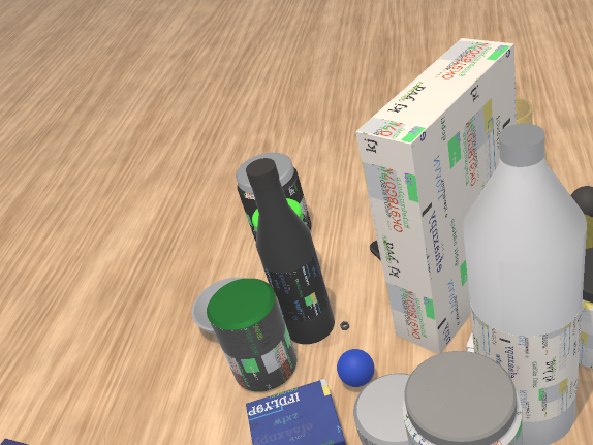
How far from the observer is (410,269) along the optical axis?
65.0cm

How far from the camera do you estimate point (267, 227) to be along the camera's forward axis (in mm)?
672

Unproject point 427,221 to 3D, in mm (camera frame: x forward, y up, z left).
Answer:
(602, 1, -120)

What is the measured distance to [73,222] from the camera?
108.3cm

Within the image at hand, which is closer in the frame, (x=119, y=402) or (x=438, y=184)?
(x=438, y=184)

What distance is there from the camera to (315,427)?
640 mm

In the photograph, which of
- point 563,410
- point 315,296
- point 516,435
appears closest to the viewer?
point 516,435

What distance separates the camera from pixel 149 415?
733mm

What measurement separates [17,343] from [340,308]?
440mm

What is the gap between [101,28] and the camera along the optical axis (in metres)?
1.833

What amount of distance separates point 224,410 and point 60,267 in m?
0.415

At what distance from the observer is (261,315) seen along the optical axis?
66.2 cm

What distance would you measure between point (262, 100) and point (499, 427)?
0.915 meters

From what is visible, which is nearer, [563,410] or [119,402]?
[563,410]

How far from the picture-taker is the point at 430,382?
0.503m

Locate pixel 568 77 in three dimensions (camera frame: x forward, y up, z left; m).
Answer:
(1.083, 0.237, -0.446)

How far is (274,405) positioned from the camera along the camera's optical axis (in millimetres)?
672

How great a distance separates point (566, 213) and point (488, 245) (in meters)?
0.058

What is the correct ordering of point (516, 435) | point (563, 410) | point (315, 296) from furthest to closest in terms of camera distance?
point (315, 296), point (563, 410), point (516, 435)

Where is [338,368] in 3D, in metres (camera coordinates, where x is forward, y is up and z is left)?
(0.689, -0.153, -0.044)

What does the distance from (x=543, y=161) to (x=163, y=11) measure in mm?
1565

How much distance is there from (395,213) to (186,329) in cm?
34.6
